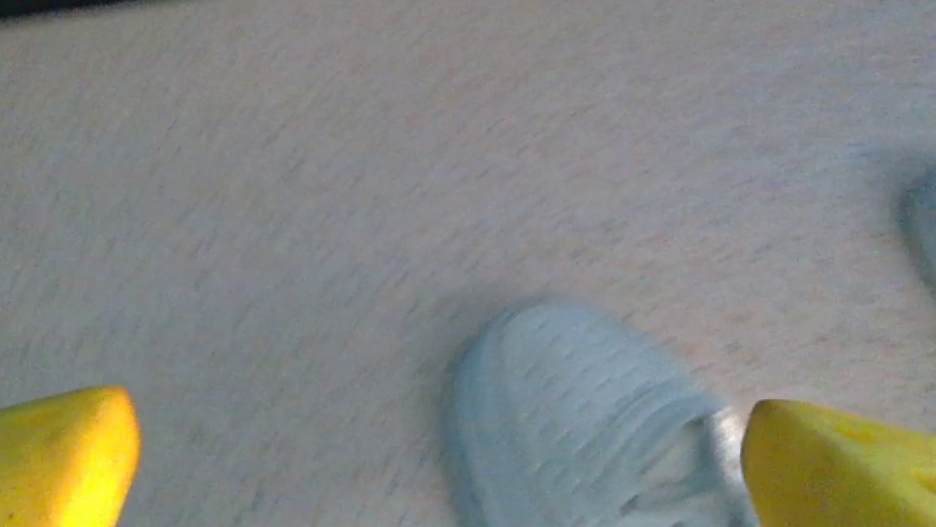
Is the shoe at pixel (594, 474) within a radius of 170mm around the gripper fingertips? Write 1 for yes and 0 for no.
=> 1
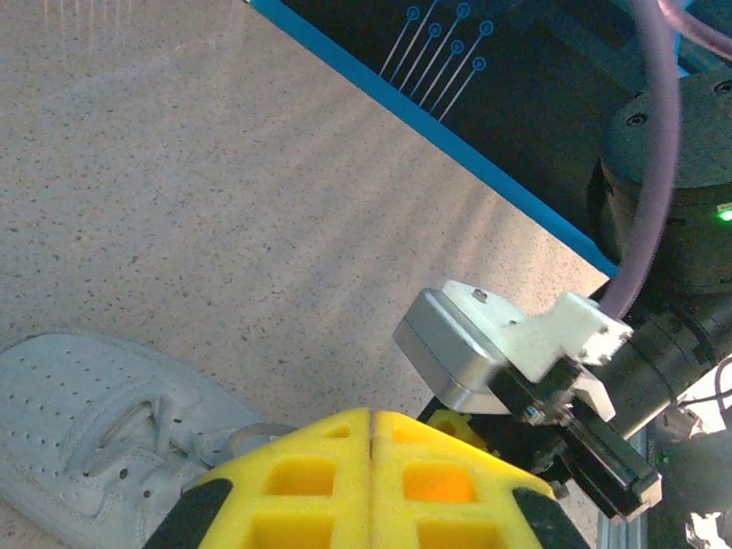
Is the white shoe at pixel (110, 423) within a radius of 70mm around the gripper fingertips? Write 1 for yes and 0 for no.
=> 0
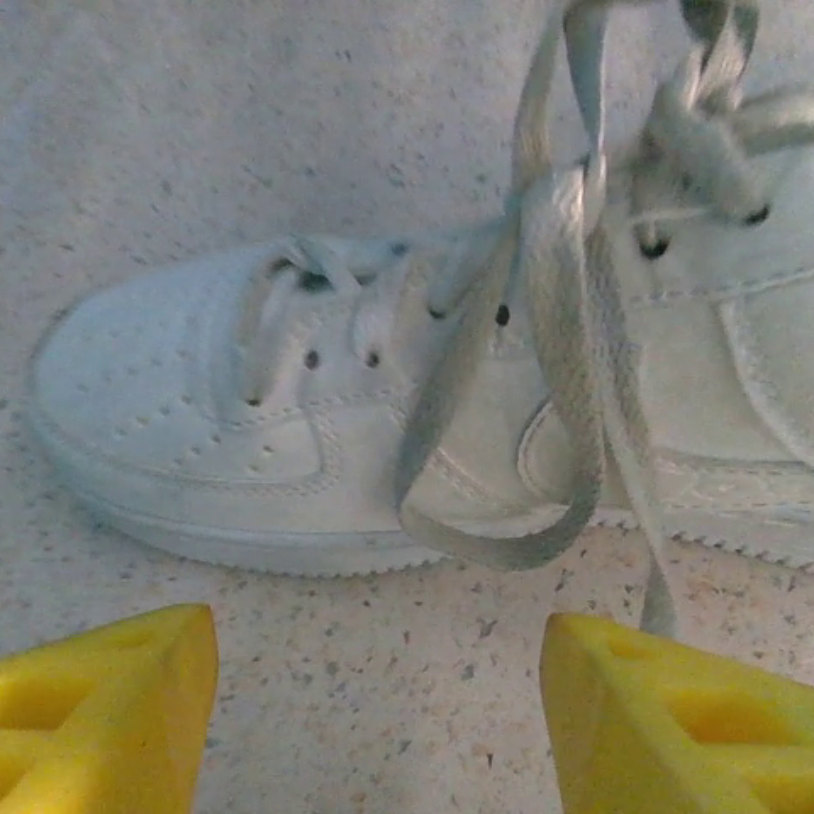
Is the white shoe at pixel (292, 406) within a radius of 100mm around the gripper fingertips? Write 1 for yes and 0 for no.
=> 1
